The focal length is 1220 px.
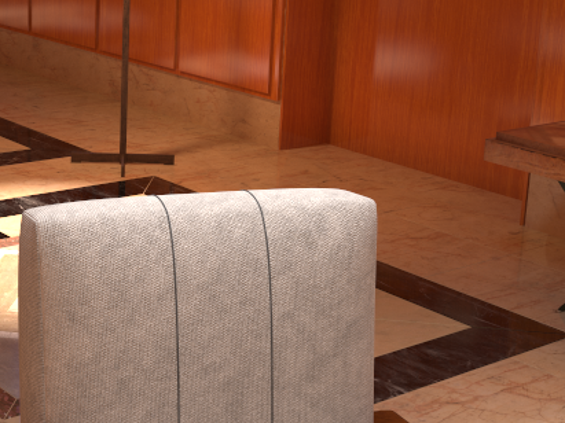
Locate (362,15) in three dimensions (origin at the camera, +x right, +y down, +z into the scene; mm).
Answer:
(401, -990, 6162)

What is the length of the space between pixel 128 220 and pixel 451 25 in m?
4.24

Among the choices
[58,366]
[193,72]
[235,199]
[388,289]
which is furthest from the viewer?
[193,72]

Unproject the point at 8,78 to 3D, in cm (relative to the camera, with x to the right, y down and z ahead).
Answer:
(-178, -86, 778)

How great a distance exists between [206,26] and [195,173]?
112 centimetres

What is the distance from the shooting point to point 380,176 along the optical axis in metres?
5.89

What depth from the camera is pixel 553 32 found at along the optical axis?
16.1 feet

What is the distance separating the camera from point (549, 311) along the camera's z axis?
4245 millimetres

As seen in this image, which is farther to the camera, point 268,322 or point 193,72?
point 193,72

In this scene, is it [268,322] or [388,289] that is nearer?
[268,322]

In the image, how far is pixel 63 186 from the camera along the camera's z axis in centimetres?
539

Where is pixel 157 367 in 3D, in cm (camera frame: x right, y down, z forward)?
(-18, 22, 174)

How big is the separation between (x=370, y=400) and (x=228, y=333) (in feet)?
0.94

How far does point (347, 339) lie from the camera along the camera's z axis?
1870 millimetres

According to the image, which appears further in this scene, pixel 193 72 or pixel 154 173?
pixel 193 72

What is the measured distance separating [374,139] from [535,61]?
3.50ft

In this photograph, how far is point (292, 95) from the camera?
624 centimetres

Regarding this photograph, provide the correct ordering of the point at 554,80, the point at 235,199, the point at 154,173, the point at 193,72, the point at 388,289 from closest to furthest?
the point at 235,199 → the point at 388,289 → the point at 554,80 → the point at 154,173 → the point at 193,72

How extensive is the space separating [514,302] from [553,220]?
90 centimetres

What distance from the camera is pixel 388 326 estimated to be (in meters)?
4.01

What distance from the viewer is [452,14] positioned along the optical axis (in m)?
5.73

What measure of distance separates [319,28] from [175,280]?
15.3 feet

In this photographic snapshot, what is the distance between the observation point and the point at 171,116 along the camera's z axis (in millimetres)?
6941
